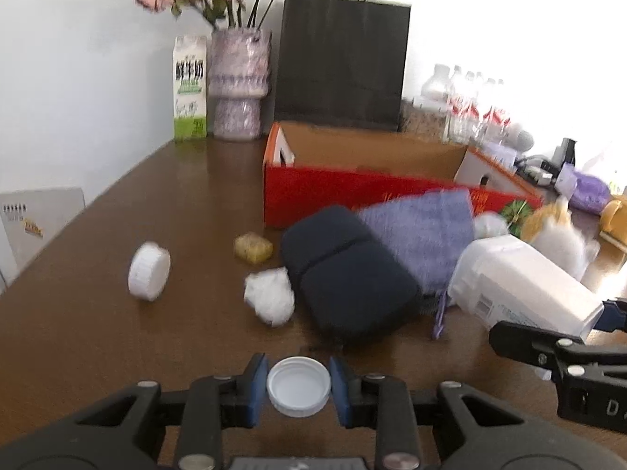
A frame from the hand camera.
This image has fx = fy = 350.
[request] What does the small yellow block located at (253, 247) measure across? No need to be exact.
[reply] about 4 centimeters
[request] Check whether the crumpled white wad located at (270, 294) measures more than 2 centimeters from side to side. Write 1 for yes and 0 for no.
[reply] 1
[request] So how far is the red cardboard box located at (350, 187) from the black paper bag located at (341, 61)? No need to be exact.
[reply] about 43 centimeters
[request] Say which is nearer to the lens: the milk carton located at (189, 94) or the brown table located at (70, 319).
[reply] the brown table
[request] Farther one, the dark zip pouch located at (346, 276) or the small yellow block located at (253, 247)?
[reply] the small yellow block
